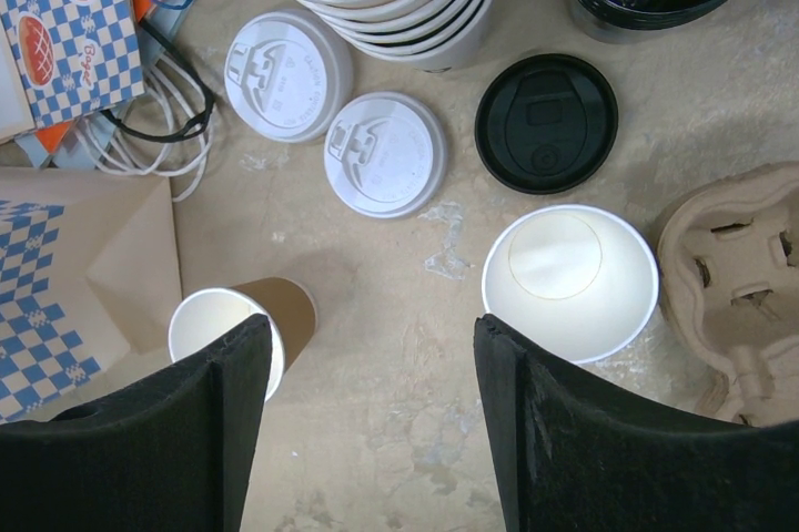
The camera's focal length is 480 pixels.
[INFO] sideways alignment to the checkered bag seen at <72, 36>: 0.237 meters to the left
[INFO] the paper bag seen at <40, 293> distance from viewpoint: 0.345 meters
[INFO] the black lid seen at <546, 115> offset from the jaw tips along pointing direction: 0.184 meters
[INFO] the black lid seen at <546, 115> left or right of hand: right
